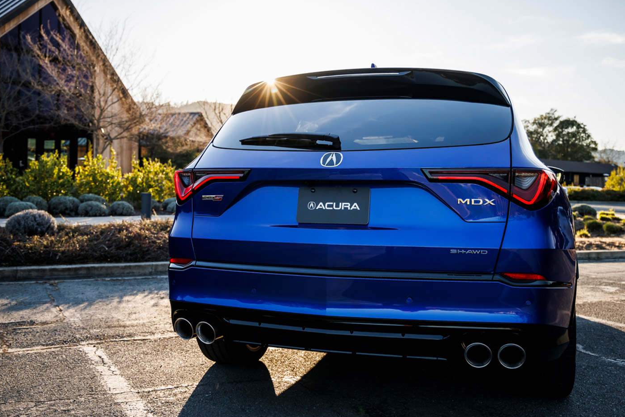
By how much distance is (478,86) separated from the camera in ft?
9.36

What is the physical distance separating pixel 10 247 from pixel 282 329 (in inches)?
224

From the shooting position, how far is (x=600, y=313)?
5.48 meters

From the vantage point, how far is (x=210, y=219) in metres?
2.69

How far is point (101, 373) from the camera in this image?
11.0ft

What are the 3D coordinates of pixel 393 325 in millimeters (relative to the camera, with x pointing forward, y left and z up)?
(2333, -365, -526)

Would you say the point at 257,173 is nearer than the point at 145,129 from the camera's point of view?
Yes

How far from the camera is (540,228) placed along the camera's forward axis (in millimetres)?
2276

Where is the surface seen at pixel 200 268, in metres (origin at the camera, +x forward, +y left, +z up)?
(2.66, 0.58, -0.31)

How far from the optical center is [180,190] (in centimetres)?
284

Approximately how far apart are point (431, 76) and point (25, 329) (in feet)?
12.3

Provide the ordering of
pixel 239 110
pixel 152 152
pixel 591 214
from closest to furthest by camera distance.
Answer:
pixel 239 110, pixel 591 214, pixel 152 152

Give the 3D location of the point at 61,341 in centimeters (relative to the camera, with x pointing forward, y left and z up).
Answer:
(397, 194, -103)

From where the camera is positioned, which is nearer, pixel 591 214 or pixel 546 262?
pixel 546 262

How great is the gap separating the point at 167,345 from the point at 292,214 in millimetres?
2031

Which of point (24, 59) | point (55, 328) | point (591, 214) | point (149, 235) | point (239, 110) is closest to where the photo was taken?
point (239, 110)

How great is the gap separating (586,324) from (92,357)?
4381mm

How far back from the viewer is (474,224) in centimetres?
227

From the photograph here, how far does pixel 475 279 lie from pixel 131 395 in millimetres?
2078

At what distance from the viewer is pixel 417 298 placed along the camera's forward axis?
7.57ft

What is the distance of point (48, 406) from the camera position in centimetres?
285

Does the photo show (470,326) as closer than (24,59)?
Yes

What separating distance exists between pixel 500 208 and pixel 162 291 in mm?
4521
